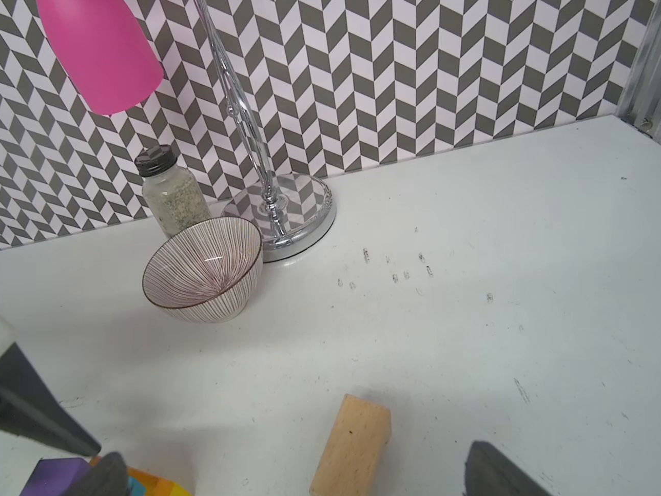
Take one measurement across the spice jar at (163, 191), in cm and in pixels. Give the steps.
Real span ≈ 5.7 cm
Edges: (146, 200), (193, 176)
Apparent span = √((193 − 146)² + (200 − 176)²) = 53 px
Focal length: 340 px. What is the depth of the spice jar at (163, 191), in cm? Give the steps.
Depth = focal length × real span ÷ apparent span = 340 × 5.7 ÷ 53 = 36.6 cm
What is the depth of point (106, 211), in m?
0.542
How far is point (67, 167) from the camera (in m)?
0.498
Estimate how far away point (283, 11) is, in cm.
38.5
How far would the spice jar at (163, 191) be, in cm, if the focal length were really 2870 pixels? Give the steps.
Depth = focal length × real span ÷ apparent span = 2870 × 5.7 ÷ 53 = 308.7 cm
